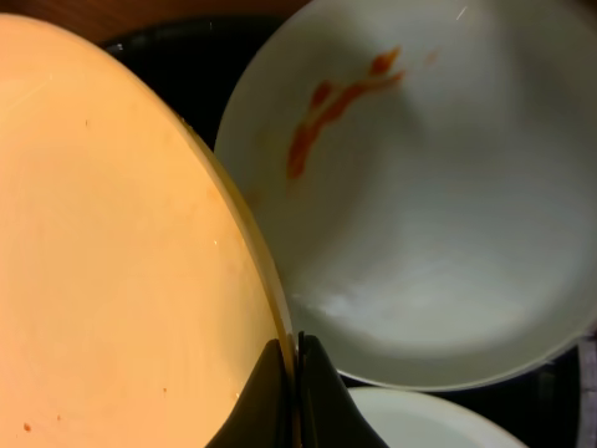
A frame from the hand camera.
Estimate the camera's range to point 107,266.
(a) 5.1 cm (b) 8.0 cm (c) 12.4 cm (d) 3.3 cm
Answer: (c) 12.4 cm
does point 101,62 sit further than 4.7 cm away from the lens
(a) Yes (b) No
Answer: (a) Yes
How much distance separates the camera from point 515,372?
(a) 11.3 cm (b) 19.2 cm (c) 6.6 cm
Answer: (b) 19.2 cm
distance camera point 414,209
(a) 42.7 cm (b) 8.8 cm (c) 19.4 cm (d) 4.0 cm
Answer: (c) 19.4 cm
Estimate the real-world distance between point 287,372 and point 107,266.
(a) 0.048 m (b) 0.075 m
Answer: (b) 0.075 m
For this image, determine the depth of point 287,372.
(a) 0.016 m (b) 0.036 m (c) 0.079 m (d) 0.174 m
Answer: (c) 0.079 m
